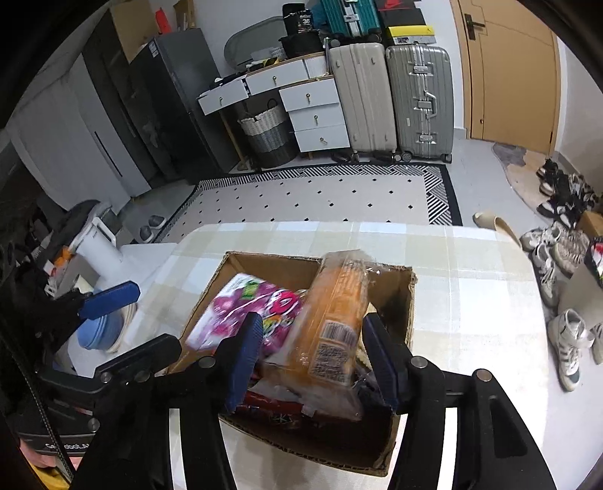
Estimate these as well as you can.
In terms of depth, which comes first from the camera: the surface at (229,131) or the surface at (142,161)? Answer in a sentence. Of the surface at (229,131) and the surface at (142,161), the one in front from the camera's view is the surface at (229,131).
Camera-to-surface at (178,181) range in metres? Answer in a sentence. In this image, the depth of the surface at (178,181) is roughly 2.37 m.
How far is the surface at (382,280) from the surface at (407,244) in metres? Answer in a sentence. Measured in 3D, the distance from the surface at (382,280) to the surface at (407,244) is 0.17 m.
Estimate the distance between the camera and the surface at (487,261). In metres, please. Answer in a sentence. From the viewpoint of this photo, the surface at (487,261) is 0.28 m away.
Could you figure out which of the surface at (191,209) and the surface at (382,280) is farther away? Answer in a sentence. In terms of distance to the camera, between the surface at (191,209) and the surface at (382,280) the larger belongs to the surface at (191,209).
